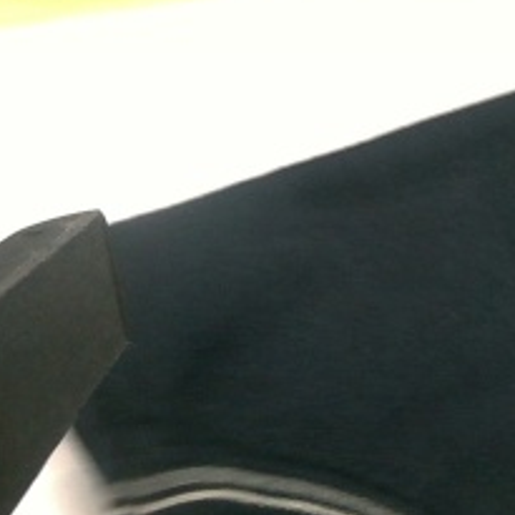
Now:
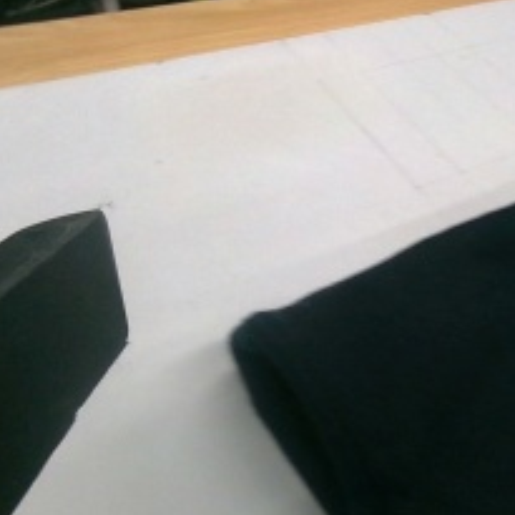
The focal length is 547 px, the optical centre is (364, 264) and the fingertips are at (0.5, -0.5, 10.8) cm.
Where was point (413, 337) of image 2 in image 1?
[215, 270]
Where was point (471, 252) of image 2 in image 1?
[293, 193]
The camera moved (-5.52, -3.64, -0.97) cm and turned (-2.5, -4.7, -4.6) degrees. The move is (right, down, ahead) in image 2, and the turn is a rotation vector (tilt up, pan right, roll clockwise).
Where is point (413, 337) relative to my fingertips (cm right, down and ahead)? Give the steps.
In image 1: (215, 270)
Lens distortion: small
With the camera's turn undone = (215, 270) rotated by (2.5, 4.7, 4.6) degrees = (263, 236)
Disparity in x = 263 - 413 = -150 px
Pixels from centre = 263 - 364 = -101 px
Depth = (focal length * move right - pixels from centre * move ahead) / disparity = (547 * (-5.52) - (-101) * (-0.97)) / (-150) = (-3019.44 - 97.97) / (-150) = -3117.41 / (-150) = 20.8 cm
Right of the camera = (x - centre x) * depth / focal length = (413 - 364) * 20.8 / 547 = 1.9 cm
Down from the camera = (y - centre y) * depth / focal length = (337 - 264) * 20.8 / 547 = 2.8 cm
From the fingertips = (right, down, depth) - fingertips = (1.9, 2.8, 20.8) - (0.5, -0.5, 10.8) = (1.4, 3.3, 10.0) cm
If I closed now, would that point be between the fingertips? no
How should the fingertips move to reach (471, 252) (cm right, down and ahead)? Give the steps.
In image 1: (293, 193)
Lens distortion: small
With the camera's turn undone = (293, 193) rotated by (2.5, 4.7, 4.6) degrees = (345, 165)
Disparity in x = 345 - 471 = -126 px
Pixels from centre = 345 - 364 = -19 px
Depth = (focal length * move right - pixels from centre * move ahead) / disparity = (547 * (-5.52) - (-19) * (-0.97)) / (-126) = (-3019.44 - 18.43) / (-126) = -3037.87 / (-126) = 24.1 cm
Right of the camera = (x - centre x) * depth / focal length = (471 - 364) * 24.1 / 547 = 4.7 cm
Down from the camera = (y - centre y) * depth / focal length = (252 - 264) * 24.1 / 547 = -0.5 cm
From the fingertips = (right, down, depth) - fingertips = (4.7, -0.5, 24.1) - (0.5, -0.5, 10.8) = (4.2, 0.0, 13.3) cm
If I closed now, would that point be between the fingertips? no
